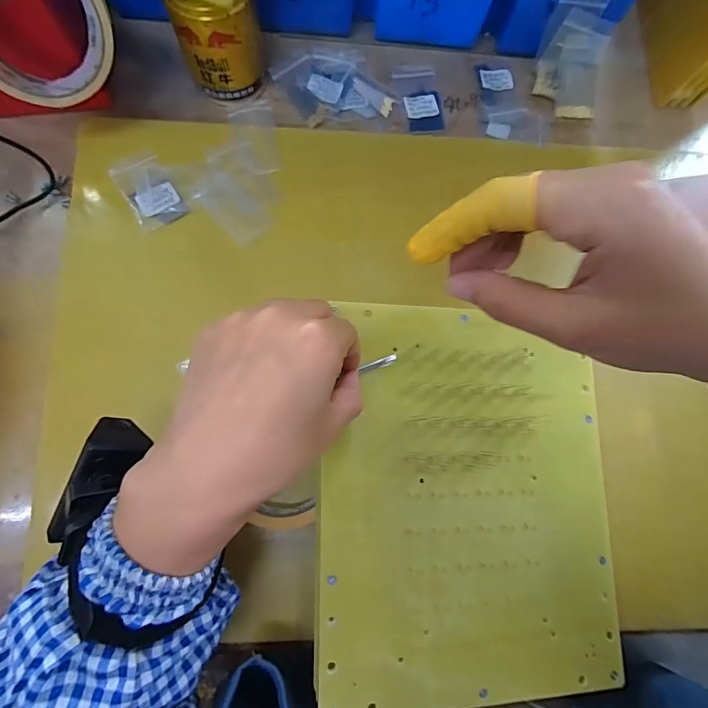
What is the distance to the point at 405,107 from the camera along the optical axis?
0.37 metres

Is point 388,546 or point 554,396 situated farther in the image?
point 554,396

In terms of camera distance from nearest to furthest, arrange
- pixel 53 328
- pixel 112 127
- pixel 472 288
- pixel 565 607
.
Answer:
pixel 472 288
pixel 565 607
pixel 53 328
pixel 112 127

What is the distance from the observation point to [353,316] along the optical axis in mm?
270

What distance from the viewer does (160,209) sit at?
0.33 m

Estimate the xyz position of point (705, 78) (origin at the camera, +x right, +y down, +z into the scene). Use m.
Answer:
(0.307, -0.240, 0.361)

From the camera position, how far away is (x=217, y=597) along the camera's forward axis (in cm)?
21.5

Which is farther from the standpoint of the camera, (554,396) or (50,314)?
(50,314)

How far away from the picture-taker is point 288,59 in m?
0.37

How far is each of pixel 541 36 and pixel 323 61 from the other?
0.19 m

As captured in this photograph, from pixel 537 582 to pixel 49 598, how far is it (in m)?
0.27

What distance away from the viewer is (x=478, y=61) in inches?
15.14

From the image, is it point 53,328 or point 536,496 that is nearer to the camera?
point 536,496

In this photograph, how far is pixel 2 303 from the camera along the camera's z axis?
1.032 ft

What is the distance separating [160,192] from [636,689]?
543 millimetres

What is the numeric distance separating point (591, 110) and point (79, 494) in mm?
495

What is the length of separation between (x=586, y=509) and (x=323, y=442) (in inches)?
7.92

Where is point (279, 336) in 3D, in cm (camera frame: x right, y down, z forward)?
(-3.2, -0.7, 17.5)

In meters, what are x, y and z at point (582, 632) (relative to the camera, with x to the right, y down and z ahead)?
(0.148, 0.181, 0.255)

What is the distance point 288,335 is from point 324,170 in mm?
221

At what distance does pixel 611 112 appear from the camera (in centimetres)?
39.1

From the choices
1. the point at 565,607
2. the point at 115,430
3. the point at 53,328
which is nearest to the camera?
the point at 115,430

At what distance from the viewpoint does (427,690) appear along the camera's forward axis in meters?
0.23
